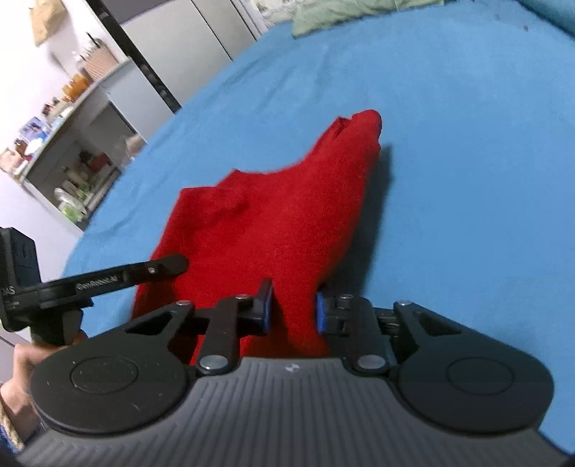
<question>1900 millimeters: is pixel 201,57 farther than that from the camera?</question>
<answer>no</answer>
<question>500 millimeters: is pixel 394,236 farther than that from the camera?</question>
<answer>no</answer>
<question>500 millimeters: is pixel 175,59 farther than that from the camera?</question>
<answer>yes</answer>
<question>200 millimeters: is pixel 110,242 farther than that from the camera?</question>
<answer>yes</answer>
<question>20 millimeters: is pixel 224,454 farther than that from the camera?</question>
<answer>yes</answer>
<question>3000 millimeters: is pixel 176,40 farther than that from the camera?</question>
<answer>no</answer>
